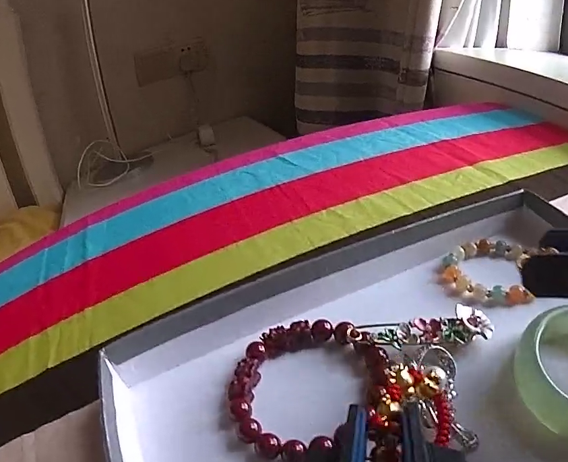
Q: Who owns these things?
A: Can't tell from the photo.
Q: Find the depth of the brooch at pixel (432,330). [inches] A rough figure will do.
A: About 7 in.
Q: I'd like the distance from the camera to the spot at pixel (242,251). [inches] A rough figure will do.
A: I'd estimate 12 in.
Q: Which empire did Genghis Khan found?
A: Genghis Khan founded the Mongol Empire.
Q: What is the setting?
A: It's indoors, in what looks like a bedroom beside a window.
Q: camera to the spot at pixel (292,152) distance pls
[inches] A rough figure will do.
A: It's 18 in away.
Q: Can you see whether the white tray at pixel (169,451) or the striped cloth at pixel (250,237) is farther from the camera?
A: It's the striped cloth.
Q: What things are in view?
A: There's a grey-edged tray with beaded bracelets, a flower-decorated ornament and a pale green bangle, plus a colorful striped cloth, a curtain, a wall socket and a white cable.
